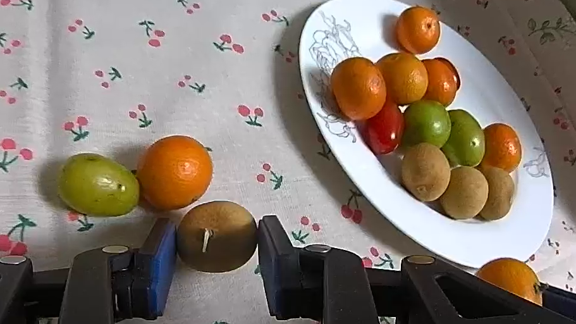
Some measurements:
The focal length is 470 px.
Moving the brown kiwi over to the green fruit seen at <98, 184> requires a horizontal shift in the frame to the left.
To be in the horizontal centre of the wrist-camera image, the orange seen at <175, 172> would need to be nudged to the right.
The way the brown kiwi must go, vertically in the frame, to land at the orange seen at <175, 172> is up.
The vertical direction in the picture that takes the green fruit seen at <98, 184> to the brown kiwi is down.
